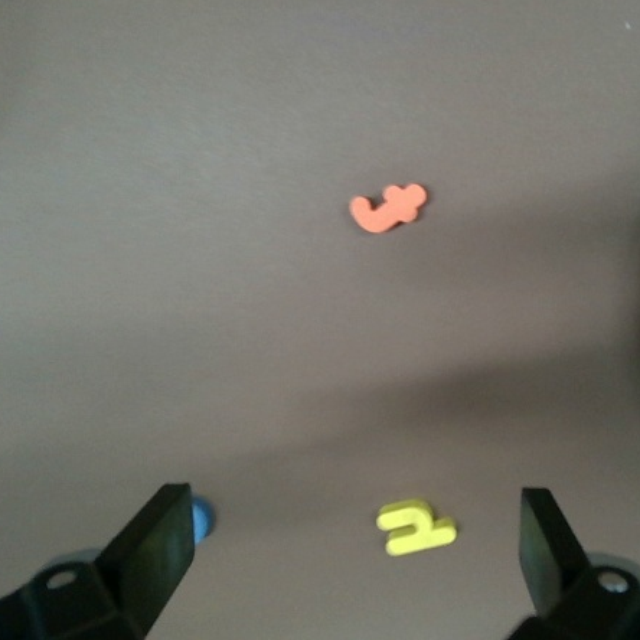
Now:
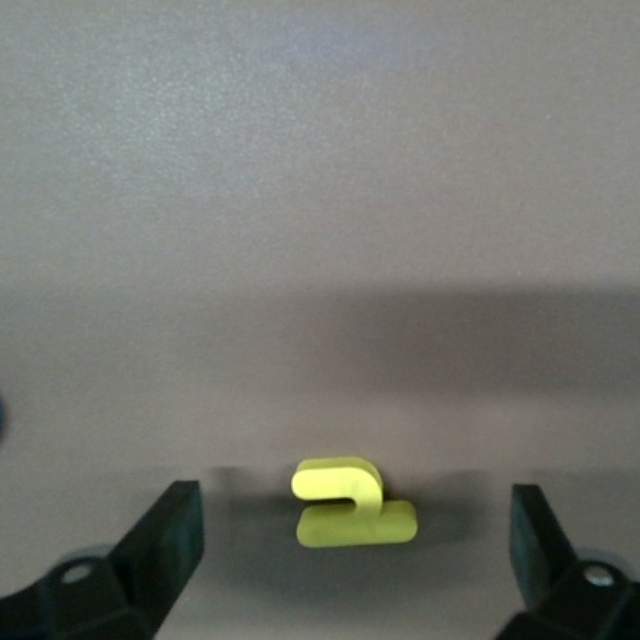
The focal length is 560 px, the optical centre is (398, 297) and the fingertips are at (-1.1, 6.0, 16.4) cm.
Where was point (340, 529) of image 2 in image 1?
[411, 542]
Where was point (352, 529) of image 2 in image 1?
[417, 541]
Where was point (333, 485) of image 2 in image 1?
[402, 518]
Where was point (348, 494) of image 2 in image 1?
[412, 522]
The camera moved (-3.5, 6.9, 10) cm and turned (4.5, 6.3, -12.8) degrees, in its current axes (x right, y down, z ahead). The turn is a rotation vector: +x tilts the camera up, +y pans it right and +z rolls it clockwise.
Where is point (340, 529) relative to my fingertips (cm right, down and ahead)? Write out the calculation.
Same point in image 1: (411, 542)
Lens distortion: small
Corrected for the turn = (411, 542) rotated by (-4.5, -6.3, 12.8) degrees = (287, 588)
Disparity in y = 588 − 529 = 59 px
Pixels from centre = 588 − 297 = 291 px
Depth = (focal length × move down − pixels from centre × move ahead) / disparity = (560 × 6.9 − 291 × 10) / 59 = (3864 − 2910) / 59 = 954 / 59 = 16.2 cm
Right of the camera = (x − centre x) × depth / focal length = (340 − 398) × 16.2 / 560 = -1.7 cm
Down from the camera = (y − centre y) × depth / focal length = (529 − 297) × 16.2 / 560 = 6.7 cm
Offset = (right, down, depth) − fingertips = (-1.7, 6.7, 16.2) − (-1.1, 6.0, 16.4) = (-0.6, 0.7, -0.2) cm
If I closed now, would that point be between the fingertips? yes
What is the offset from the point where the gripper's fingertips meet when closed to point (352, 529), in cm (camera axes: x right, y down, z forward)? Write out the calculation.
Same point in image 1: (417, 541)
Lens distortion: small
Corrected for the turn = (417, 541) rotated by (-4.5, -6.3, 12.8) degrees = (293, 588)
Disparity in x = 293 − 352 = -59 px
Pixels from centre = 293 − 398 = -105 px
Depth = (focal length × move right − pixels from centre × move ahead) / disparity = (560 × (-3.5) − (-105) × 10) / (-59) = (-1960 − (-1050)) / (-59) = -910 / (-59) = 15.4 cm
Right of the camera = (x − centre x) × depth / focal length = (352 − 398) × 15.4 / 560 = -1.3 cm
Down from the camera = (y − centre y) × depth / focal length = (529 − 297) × 15.4 / 560 = 6.4 cm
Offset = (right, down, depth) − fingertips = (-1.3, 6.4, 15.4) − (-1.1, 6.0, 16.4) = (-0.2, 0.4, -1.0) cm
If I closed now, would that point be between the fingertips? yes
